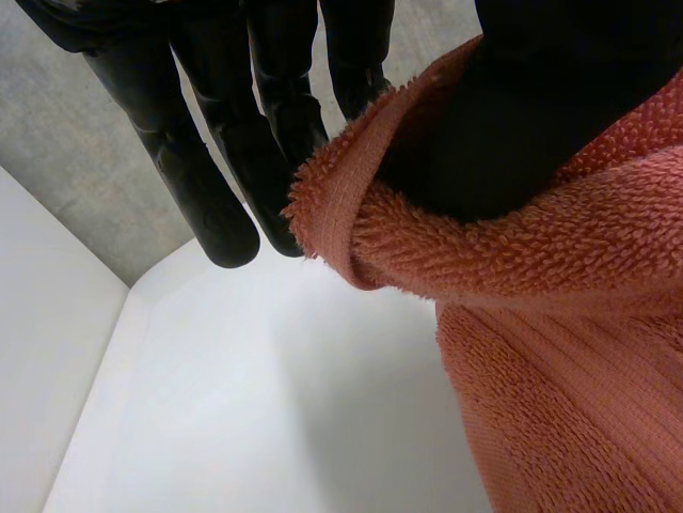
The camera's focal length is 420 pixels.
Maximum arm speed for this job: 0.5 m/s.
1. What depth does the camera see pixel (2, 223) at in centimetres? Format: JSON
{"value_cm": 46.3}
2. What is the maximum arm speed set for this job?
The maximum arm speed is 0.5 m/s.
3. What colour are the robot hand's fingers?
The fingers are black.
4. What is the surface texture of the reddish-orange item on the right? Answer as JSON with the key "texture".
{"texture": "fuzzy loops with a ribbed band"}
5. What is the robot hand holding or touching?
It is holding a reddish-orange towel.
